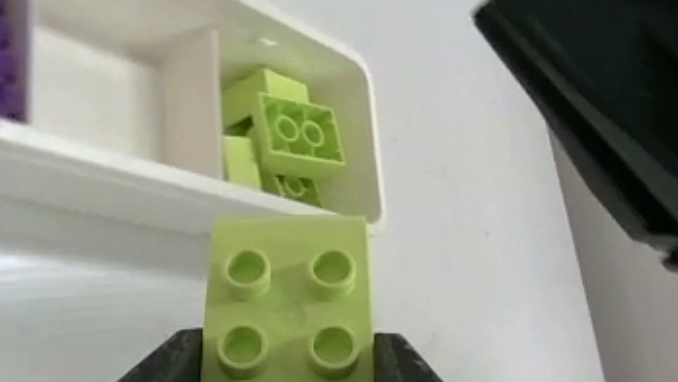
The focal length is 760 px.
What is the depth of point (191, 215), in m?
0.32
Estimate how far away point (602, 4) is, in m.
0.19
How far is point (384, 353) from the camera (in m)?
0.13
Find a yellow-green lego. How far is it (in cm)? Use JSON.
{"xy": [291, 328], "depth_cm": 14.3}
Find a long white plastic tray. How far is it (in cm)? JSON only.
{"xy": [129, 39], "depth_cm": 33.9}
